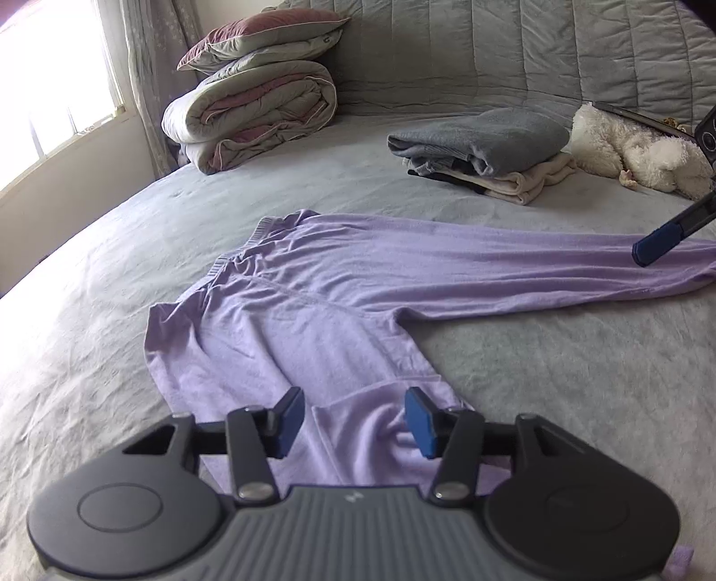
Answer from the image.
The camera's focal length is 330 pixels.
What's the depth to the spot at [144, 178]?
Approx. 1838 millimeters.
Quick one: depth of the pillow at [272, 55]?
Approx. 767 millimeters.
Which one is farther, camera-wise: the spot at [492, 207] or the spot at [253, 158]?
The spot at [253, 158].
